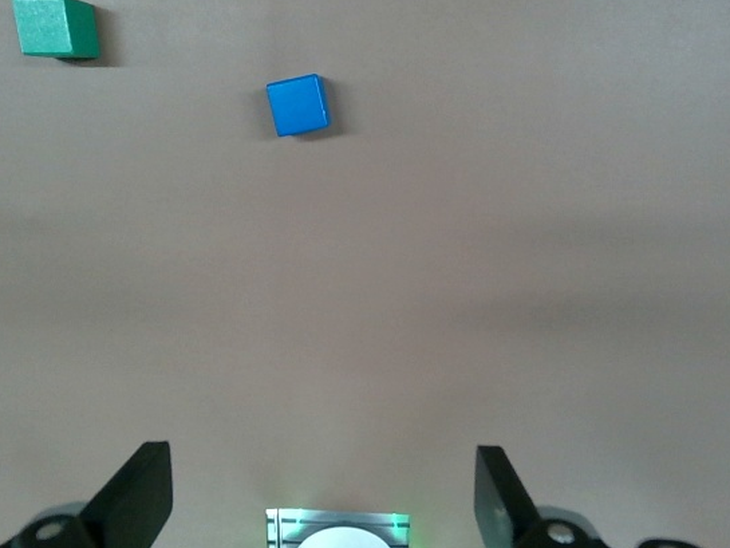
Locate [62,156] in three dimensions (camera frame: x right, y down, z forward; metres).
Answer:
(-0.327, -0.128, 0.554)

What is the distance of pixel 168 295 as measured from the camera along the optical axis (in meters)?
0.604

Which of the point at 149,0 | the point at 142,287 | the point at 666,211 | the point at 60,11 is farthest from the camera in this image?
the point at 142,287

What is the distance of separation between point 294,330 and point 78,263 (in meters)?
0.260

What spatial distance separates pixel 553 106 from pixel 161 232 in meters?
0.444

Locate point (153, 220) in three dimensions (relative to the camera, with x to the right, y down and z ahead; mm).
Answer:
(-236, -60, 575)

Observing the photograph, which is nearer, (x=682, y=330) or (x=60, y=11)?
(x=60, y=11)

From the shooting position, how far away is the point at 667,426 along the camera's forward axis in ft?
2.118

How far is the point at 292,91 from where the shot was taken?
1.589 feet

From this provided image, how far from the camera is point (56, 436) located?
2.199 ft

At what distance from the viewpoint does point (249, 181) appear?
22.03 inches

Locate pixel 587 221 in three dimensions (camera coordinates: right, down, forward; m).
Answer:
(0.243, -0.057, 0.566)

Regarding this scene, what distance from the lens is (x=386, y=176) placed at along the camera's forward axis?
0.555 m

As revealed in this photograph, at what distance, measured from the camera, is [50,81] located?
53.0 cm

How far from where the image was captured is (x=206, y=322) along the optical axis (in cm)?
61.4

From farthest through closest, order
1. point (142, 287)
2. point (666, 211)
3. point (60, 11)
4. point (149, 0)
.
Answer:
1. point (142, 287)
2. point (666, 211)
3. point (149, 0)
4. point (60, 11)

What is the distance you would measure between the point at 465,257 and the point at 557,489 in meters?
0.346

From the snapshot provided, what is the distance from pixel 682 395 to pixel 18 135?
82.1 centimetres

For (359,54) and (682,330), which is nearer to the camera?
(359,54)

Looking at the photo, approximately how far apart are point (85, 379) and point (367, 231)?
1.315 feet

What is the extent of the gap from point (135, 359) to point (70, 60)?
34.2cm

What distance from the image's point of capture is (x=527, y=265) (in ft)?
1.914

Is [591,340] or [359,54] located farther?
[591,340]
